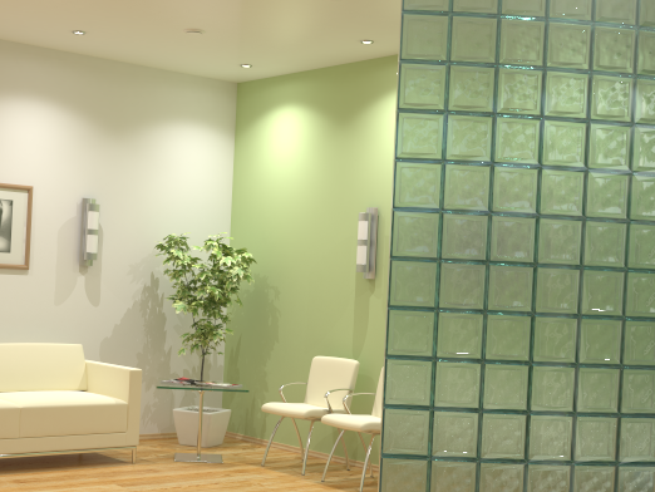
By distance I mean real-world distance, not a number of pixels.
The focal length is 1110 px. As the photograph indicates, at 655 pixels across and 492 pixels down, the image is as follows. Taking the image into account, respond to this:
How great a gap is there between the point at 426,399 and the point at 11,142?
561 cm

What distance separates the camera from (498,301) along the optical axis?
456 centimetres

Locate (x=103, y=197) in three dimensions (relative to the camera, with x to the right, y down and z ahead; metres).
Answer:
(-1.96, -0.42, 9.61)

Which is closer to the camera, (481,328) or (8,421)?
(481,328)

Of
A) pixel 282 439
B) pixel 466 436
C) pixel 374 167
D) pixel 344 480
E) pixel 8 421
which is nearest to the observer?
pixel 466 436

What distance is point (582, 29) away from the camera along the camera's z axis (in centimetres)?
465

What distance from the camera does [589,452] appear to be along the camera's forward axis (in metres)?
4.62

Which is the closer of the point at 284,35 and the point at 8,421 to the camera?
the point at 8,421

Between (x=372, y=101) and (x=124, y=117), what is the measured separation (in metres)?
2.21

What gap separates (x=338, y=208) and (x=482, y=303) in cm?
497

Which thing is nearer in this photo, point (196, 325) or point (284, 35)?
point (284, 35)

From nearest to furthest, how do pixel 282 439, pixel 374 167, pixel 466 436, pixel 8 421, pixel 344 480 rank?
pixel 466 436 → pixel 8 421 → pixel 344 480 → pixel 374 167 → pixel 282 439

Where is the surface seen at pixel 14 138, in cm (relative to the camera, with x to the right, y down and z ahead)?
(-258, -89, 904)

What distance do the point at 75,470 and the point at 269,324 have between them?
8.21 feet

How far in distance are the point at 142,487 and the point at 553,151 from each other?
14.1 ft

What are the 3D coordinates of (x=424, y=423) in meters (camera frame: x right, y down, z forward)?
(0.39, 0.72, 4.51)

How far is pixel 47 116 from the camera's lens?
30.3ft

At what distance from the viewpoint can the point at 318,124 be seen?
9709mm

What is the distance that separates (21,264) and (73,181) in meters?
0.86

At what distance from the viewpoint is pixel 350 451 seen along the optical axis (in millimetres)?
9171

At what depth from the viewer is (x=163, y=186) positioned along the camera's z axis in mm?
10040

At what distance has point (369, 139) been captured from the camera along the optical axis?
9.22 metres

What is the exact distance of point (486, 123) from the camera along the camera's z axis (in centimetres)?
457
